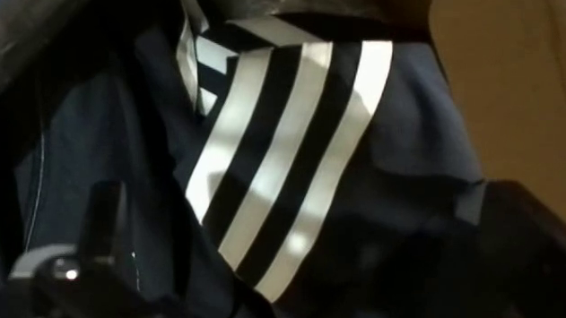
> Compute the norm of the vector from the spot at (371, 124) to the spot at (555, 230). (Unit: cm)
Around 8.8 cm, point to point.
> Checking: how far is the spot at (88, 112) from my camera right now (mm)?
Maybe 250 mm.
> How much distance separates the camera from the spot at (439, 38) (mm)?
It's about 201 mm away.
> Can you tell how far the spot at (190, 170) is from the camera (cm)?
About 22.2 cm from the camera.
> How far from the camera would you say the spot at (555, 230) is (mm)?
Its depth is about 142 mm.
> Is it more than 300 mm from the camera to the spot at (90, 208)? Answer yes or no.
no
